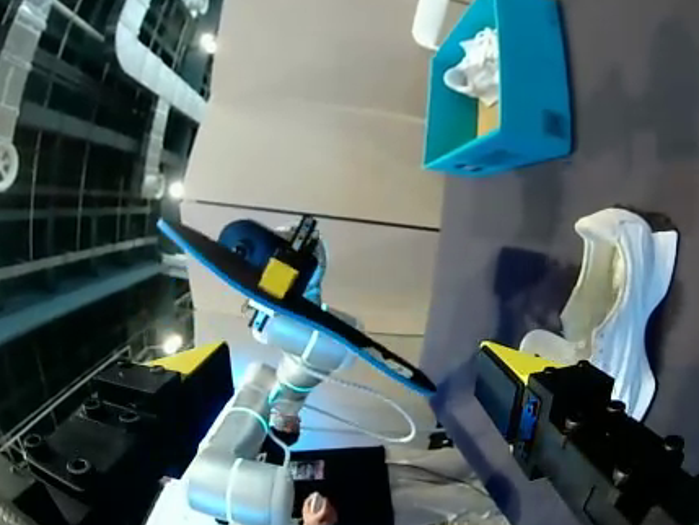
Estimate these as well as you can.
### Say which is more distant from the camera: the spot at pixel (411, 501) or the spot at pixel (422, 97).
spot at pixel (422, 97)

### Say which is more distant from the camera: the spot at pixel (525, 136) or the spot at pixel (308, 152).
spot at pixel (308, 152)

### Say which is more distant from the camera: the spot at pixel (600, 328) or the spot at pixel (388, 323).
spot at pixel (388, 323)

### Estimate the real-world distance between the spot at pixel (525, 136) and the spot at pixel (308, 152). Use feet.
4.9

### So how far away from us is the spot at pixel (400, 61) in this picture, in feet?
5.7

